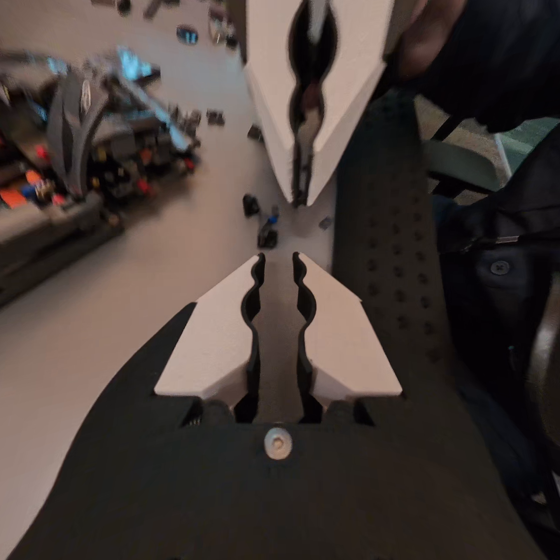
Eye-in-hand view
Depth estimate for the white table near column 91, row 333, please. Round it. Approx. 0.15 m.
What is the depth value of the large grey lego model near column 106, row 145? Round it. Approx. 0.15 m.
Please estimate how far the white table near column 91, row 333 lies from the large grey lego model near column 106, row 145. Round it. Approx. 0.12 m.
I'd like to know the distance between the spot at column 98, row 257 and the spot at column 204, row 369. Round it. Approx. 0.15 m.
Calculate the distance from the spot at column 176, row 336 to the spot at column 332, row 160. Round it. Approx. 0.10 m.
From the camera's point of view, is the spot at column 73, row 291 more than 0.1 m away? Yes.
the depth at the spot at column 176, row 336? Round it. Approx. 0.08 m.
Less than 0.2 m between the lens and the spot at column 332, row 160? Yes.
